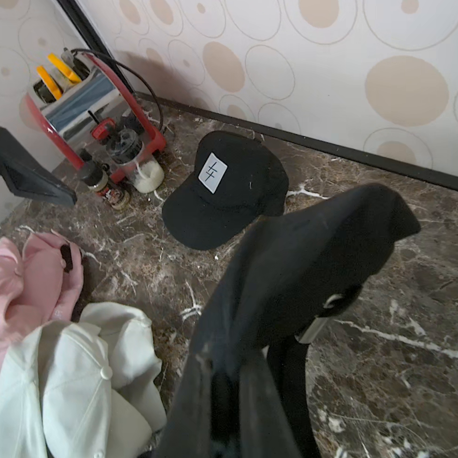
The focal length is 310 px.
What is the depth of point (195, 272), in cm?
48.8
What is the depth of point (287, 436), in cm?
6.1
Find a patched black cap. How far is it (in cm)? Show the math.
Position in the image: (222, 188)
Opposite edges: (198, 249), (261, 143)
Size in pixels = √((261 − 198)² + (249 − 143)²) = 123 px
Actual size ≈ 18.9 cm
Depth = focal length × actual size / size in pixels = 310 × 18.9 / 123 = 47.6 cm
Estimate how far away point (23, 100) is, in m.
0.786
